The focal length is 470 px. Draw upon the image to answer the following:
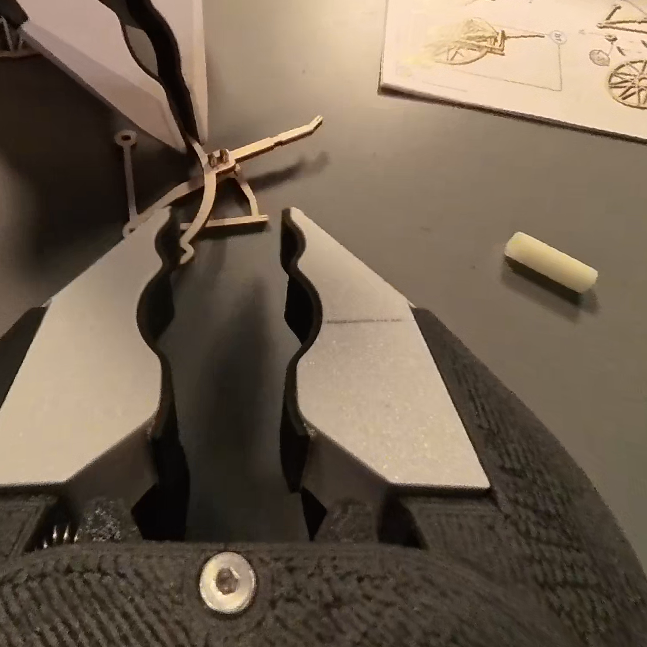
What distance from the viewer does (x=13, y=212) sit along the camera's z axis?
0.140 m

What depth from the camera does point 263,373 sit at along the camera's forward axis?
15.2cm

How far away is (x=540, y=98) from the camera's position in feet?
0.672

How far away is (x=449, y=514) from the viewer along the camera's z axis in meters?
0.069

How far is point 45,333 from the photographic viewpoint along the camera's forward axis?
0.265 feet

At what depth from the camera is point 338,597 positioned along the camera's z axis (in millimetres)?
55

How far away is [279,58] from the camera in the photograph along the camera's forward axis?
18.0 cm

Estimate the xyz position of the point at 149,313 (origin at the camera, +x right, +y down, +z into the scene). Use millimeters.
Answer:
(-37, -3, 92)

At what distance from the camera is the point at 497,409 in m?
0.083

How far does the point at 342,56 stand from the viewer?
0.188 m
